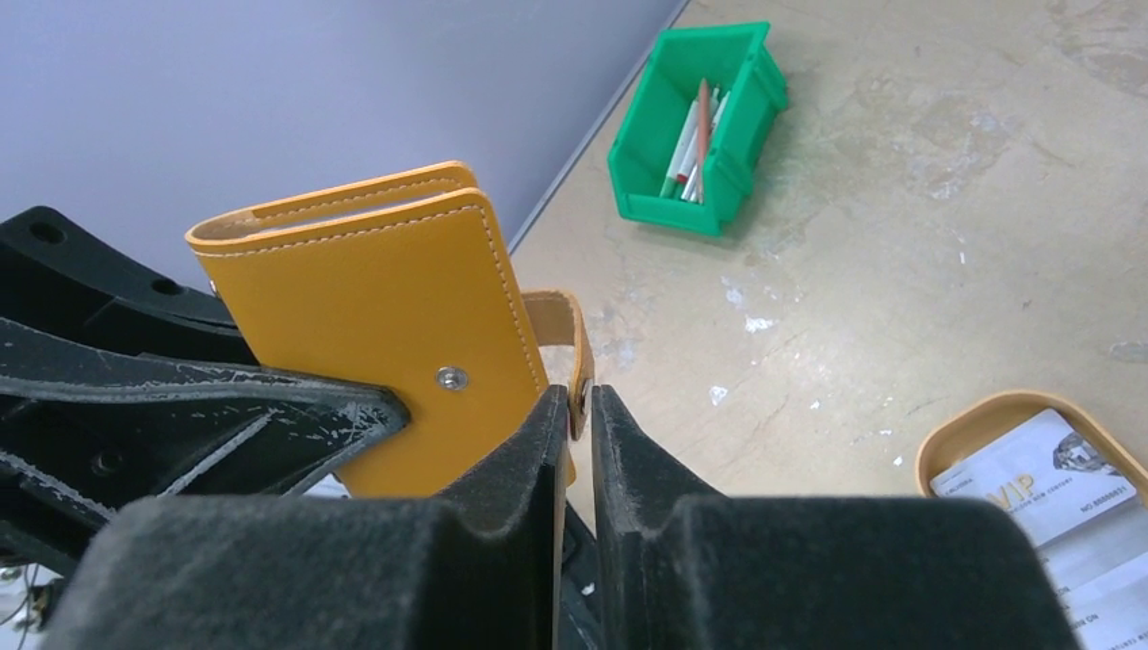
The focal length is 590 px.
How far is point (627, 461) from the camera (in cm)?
9.4
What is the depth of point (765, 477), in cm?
47.4
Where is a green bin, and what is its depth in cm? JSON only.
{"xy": [719, 54], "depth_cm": 55.1}
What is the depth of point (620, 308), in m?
0.612
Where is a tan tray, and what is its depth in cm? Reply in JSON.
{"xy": [1010, 406], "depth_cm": 36.6}
